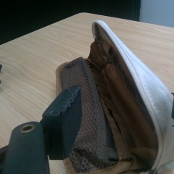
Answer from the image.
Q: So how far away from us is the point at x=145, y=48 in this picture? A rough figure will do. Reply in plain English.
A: The camera is separated from the point at x=145, y=48 by 14 in.
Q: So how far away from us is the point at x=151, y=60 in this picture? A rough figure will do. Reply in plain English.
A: The camera is separated from the point at x=151, y=60 by 13 in.
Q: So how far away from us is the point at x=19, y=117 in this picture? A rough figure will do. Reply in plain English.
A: The camera is separated from the point at x=19, y=117 by 11 in.
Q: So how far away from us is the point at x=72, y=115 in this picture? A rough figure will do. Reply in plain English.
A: The camera is separated from the point at x=72, y=115 by 3 in.
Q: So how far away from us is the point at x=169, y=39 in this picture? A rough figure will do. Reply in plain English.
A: The camera is separated from the point at x=169, y=39 by 15 in.
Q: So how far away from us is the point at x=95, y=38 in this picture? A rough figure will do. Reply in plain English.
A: The camera is separated from the point at x=95, y=38 by 11 in.
